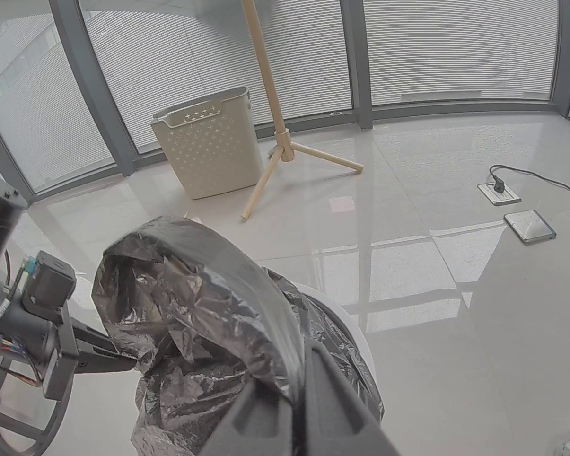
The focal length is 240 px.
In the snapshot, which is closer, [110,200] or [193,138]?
[193,138]

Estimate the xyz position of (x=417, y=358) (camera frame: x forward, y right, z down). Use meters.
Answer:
(0.389, 0.243, 0.244)

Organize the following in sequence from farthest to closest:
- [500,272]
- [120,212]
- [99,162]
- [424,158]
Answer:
1. [99,162]
2. [120,212]
3. [424,158]
4. [500,272]

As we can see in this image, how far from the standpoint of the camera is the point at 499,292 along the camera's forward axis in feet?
1.38

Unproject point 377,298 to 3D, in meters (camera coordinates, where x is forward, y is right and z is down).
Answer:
(0.503, 0.201, 0.155)

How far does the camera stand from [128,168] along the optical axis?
1384 mm

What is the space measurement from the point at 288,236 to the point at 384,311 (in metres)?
0.34

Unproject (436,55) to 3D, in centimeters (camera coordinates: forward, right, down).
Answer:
(97.8, 79.6, -90.5)

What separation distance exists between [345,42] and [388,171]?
75.0cm

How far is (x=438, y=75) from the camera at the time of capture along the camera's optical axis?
3.444 ft

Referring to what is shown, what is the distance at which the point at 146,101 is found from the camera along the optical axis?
1.25 metres

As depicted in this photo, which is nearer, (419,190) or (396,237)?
(396,237)

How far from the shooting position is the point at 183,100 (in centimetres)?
125.1

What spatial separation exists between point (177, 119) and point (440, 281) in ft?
3.58

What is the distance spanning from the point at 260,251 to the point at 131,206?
80.7cm

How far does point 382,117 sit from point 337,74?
33.2 centimetres

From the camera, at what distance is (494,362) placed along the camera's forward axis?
1.083 feet

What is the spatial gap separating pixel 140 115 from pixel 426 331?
172.5 centimetres

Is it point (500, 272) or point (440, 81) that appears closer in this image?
point (500, 272)

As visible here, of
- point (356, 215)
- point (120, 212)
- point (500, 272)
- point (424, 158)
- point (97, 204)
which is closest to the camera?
point (500, 272)

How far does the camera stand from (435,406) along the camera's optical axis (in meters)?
0.32

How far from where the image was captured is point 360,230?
0.67 meters

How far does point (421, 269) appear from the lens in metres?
0.53
